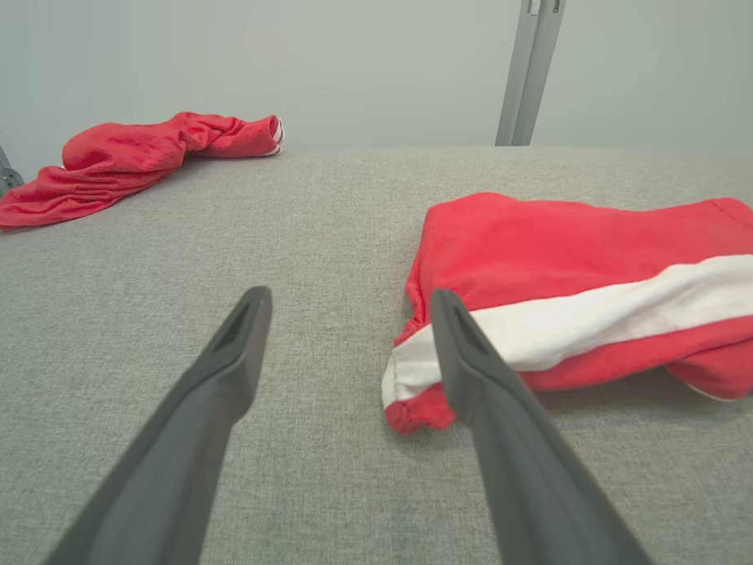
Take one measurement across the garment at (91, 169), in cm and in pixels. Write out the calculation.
Physical size: about 26.1 cm
Edges: (1, 200), (243, 120)
Size in pixels = sqrt((243 - 1)^2 + (200 - 120)^2) = 255 px
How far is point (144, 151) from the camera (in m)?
0.359
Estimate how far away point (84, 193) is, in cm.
34.5
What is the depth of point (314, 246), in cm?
27.8
